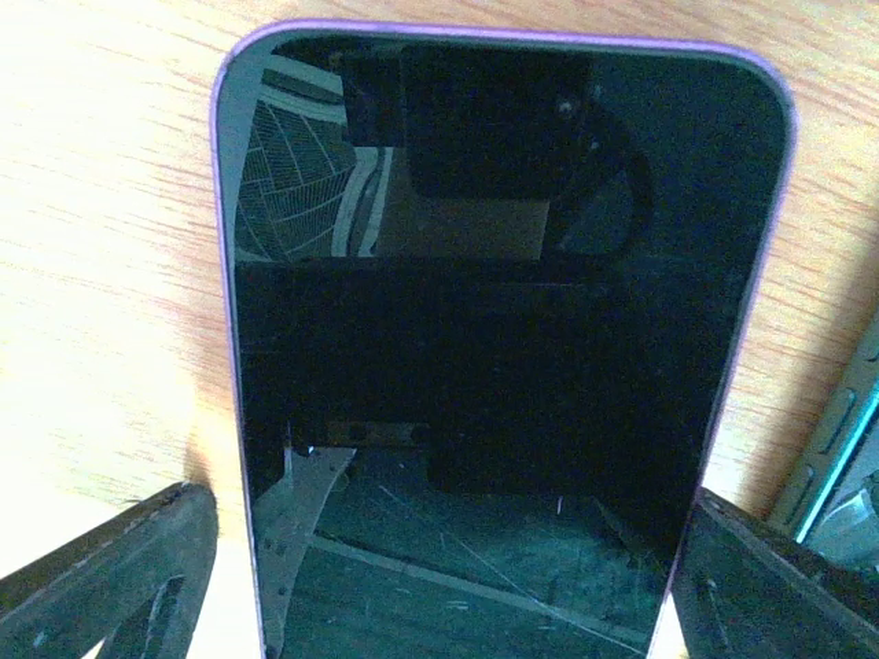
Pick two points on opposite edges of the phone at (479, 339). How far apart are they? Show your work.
Real size ≈ 7.4 cm
Edges: (231, 338), (738, 341)
Size in the image = √((738 − 231)² + (341 − 338)²) = 507 px
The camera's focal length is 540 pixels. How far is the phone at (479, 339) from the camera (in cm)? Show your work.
Distance from the camera = focal length × real size ÷ size in the image = 540 × 7.4 ÷ 507 = 7.9 cm
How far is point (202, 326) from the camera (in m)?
0.09
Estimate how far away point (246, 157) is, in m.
0.07
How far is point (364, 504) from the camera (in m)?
0.09
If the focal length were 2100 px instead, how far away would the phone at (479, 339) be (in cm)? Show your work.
Distance from the camera = focal length × real size ÷ size in the image = 2100 × 7.4 ÷ 507 = 30.7 cm
